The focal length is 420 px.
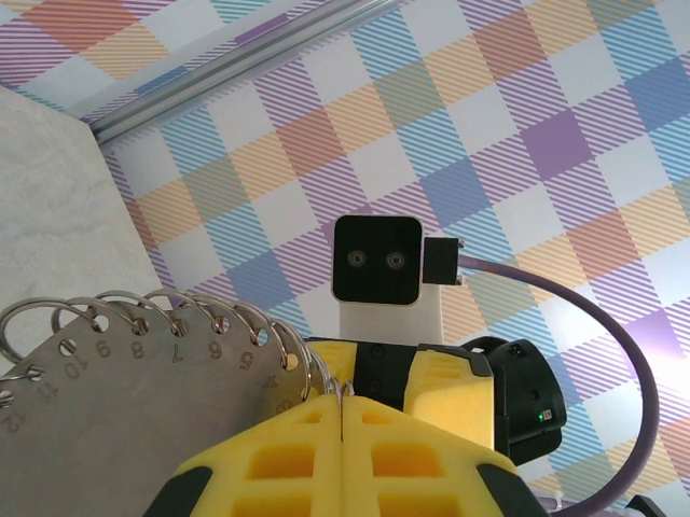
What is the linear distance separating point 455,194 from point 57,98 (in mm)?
599

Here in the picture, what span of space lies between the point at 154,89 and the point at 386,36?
15.01 inches

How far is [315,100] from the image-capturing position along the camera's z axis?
2.267ft

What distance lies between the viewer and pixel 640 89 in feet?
2.156

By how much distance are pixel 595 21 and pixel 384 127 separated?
36.8 centimetres

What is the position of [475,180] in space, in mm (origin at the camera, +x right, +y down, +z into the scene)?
(220, -128, 679)

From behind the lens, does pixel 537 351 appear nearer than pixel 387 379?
No

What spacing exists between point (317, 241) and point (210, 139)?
24.7 centimetres

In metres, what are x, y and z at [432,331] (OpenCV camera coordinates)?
(0.045, 0.035, 0.205)

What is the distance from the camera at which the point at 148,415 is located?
117 millimetres

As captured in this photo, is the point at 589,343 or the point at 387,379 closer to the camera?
the point at 387,379

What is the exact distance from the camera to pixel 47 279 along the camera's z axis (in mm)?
417

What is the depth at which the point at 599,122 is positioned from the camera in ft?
2.176

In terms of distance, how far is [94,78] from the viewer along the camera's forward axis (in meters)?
0.576

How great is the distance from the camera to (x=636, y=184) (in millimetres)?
663

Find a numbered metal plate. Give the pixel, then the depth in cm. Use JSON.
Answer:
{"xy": [140, 377], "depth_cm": 11.8}

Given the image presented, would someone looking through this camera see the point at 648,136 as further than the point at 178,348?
Yes

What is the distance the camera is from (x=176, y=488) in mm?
59
